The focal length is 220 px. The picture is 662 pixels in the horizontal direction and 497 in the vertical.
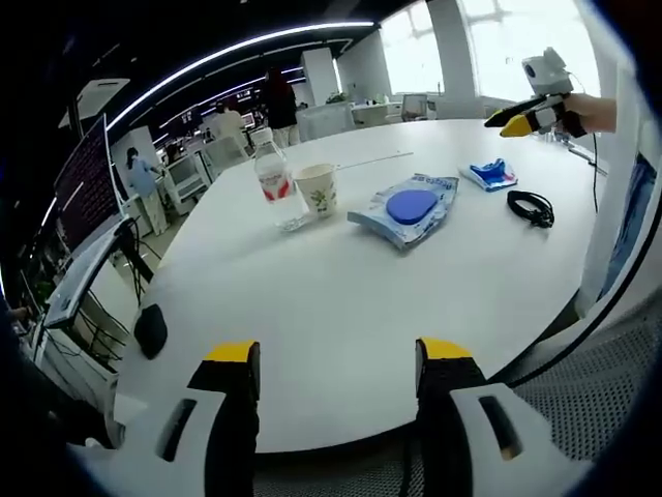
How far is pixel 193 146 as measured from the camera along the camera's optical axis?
2599mm

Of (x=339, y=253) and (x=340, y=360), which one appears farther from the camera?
(x=339, y=253)

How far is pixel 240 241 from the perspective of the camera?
386mm

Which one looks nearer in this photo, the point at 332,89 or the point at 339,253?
the point at 339,253

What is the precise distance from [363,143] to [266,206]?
1.688 feet

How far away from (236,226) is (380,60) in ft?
17.246

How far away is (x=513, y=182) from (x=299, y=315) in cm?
51.0

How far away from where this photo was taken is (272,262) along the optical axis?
318 millimetres

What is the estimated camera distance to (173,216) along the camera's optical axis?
117.75 inches

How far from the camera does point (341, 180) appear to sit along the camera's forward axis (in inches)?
20.10

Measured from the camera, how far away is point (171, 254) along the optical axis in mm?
423

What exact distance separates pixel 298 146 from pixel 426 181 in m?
0.798

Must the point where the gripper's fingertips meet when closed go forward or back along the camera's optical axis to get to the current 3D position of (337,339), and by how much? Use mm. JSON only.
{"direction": "forward", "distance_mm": 77}

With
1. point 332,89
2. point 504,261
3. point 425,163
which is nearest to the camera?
point 504,261

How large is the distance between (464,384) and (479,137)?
1.007m

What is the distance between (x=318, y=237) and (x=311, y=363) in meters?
0.202

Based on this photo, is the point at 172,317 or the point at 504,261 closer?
the point at 504,261

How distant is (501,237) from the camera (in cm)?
25.5

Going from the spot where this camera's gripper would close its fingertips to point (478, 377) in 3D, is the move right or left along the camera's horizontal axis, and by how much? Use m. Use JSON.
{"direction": "right", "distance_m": 0.061}

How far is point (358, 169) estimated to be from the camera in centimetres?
55.6

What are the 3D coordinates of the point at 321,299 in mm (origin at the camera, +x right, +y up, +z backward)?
(-19, -61, -246)

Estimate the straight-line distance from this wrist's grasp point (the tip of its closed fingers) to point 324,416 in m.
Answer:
0.094

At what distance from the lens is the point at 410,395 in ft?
0.469

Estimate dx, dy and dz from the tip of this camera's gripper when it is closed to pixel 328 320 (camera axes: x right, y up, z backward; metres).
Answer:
(-0.008, -0.028, -0.097)

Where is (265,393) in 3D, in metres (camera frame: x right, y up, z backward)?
(-0.069, -0.139, -0.163)

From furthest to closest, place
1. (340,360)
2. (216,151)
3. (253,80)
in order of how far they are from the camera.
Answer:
(253,80)
(216,151)
(340,360)

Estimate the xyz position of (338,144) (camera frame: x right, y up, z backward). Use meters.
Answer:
(0.003, 0.430, -0.854)
